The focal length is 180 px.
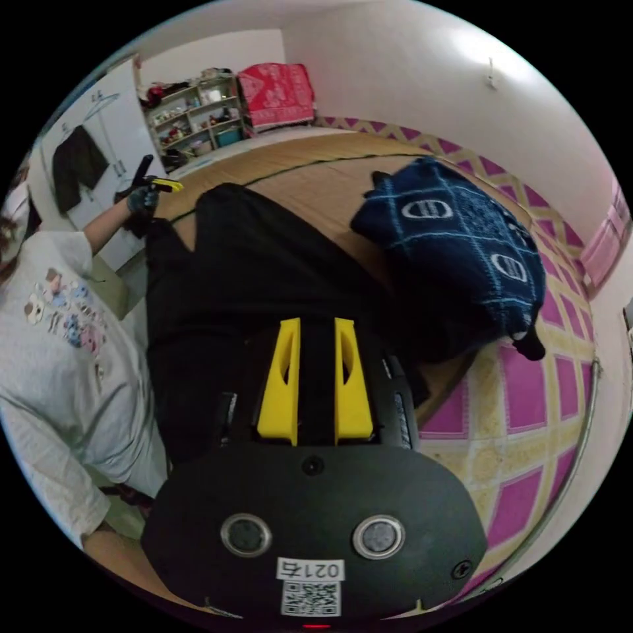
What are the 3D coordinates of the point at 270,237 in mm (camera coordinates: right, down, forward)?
(-114, -196, 405)

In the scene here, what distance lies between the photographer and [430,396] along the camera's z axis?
0.232m

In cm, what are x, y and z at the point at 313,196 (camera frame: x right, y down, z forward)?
(-1.5, -38.7, 50.7)

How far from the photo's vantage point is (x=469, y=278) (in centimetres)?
18.7

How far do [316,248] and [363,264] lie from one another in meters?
0.101

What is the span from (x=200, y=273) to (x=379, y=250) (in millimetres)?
396

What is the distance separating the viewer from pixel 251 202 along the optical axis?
507mm

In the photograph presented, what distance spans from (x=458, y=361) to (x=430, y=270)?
158 millimetres

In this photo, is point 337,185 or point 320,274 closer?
point 320,274

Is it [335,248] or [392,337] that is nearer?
[392,337]

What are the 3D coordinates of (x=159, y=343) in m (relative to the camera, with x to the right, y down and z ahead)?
(-0.311, 0.044, 0.285)

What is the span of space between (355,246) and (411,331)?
22.3 cm

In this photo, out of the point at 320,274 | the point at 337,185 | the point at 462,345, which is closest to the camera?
the point at 462,345

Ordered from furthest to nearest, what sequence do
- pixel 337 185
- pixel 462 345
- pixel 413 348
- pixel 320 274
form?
pixel 337 185 → pixel 320 274 → pixel 413 348 → pixel 462 345

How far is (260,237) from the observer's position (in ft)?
1.338

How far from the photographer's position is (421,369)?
24.9cm

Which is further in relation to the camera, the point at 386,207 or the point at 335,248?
the point at 335,248

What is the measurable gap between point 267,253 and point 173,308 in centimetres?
23.2

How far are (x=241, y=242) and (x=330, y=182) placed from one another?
420 millimetres

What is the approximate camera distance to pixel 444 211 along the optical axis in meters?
0.225

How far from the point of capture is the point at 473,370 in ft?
0.797

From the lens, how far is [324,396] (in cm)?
22.0

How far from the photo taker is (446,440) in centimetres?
20.0
